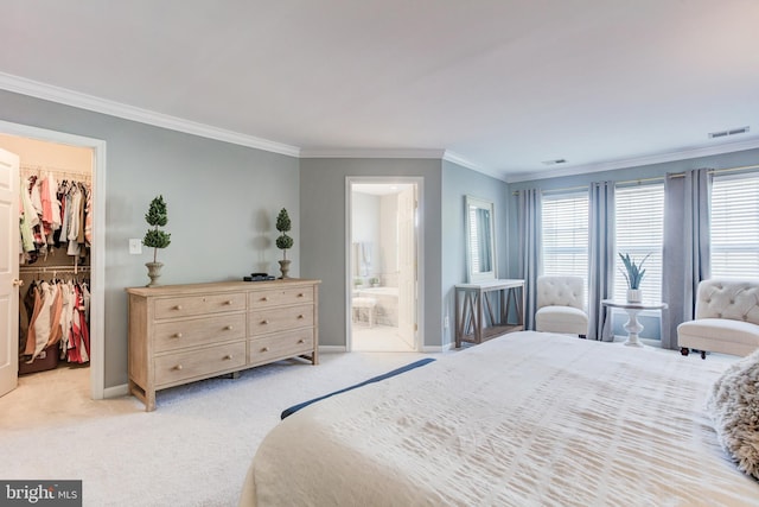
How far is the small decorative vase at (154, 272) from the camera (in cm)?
315.5
